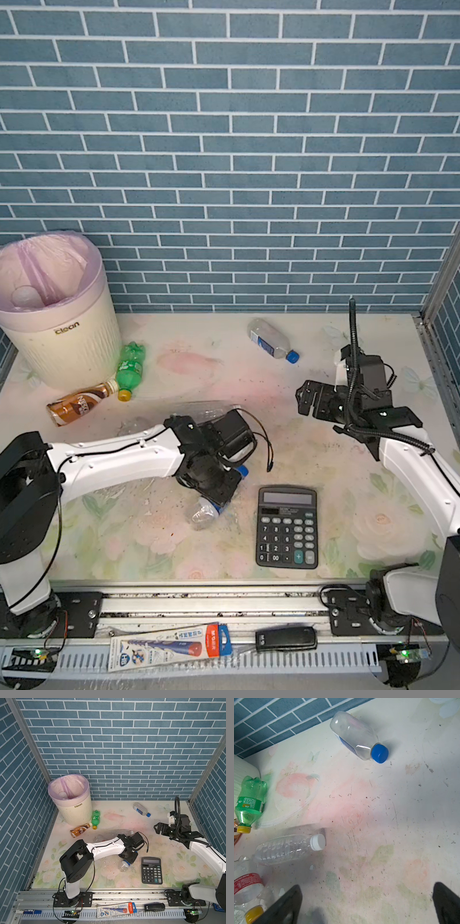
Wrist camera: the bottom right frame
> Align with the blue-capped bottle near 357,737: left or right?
left
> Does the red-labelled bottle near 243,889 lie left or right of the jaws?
left
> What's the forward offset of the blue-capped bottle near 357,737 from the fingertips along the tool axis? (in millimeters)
248
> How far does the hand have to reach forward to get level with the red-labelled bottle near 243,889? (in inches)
5.4
